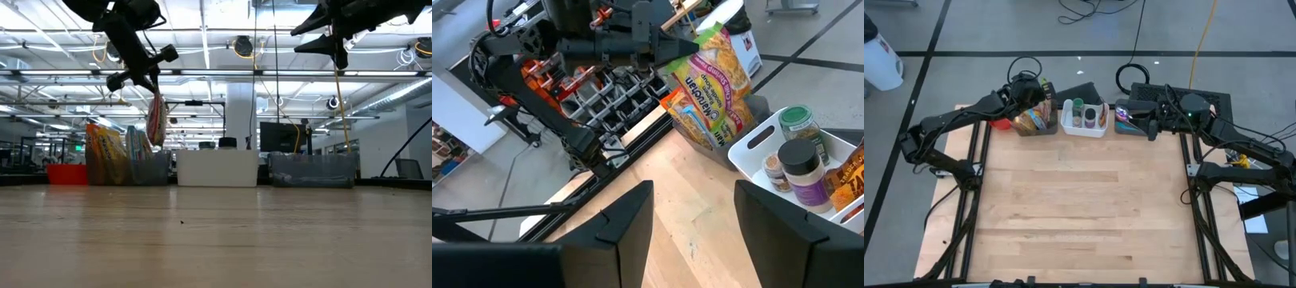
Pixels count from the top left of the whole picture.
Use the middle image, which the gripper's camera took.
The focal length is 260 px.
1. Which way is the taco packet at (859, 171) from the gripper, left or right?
Right, I think.
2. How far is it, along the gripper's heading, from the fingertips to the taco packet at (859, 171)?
6.2 inches forward.
